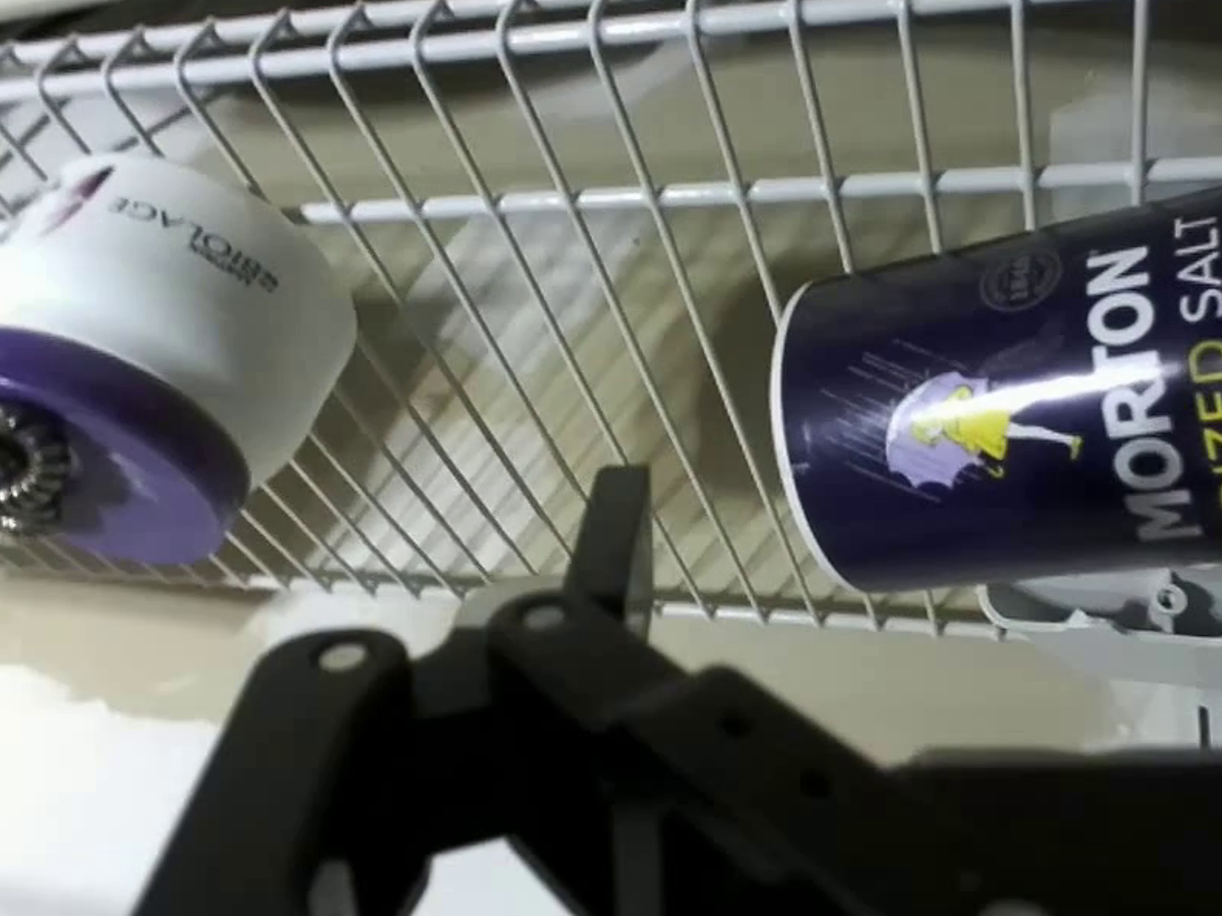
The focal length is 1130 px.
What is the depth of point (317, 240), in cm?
35.8
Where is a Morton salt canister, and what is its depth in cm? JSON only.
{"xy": [1051, 385], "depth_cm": 23.4}
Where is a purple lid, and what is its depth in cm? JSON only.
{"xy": [158, 488], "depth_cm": 32.0}
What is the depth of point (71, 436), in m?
0.306
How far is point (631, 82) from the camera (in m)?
0.287
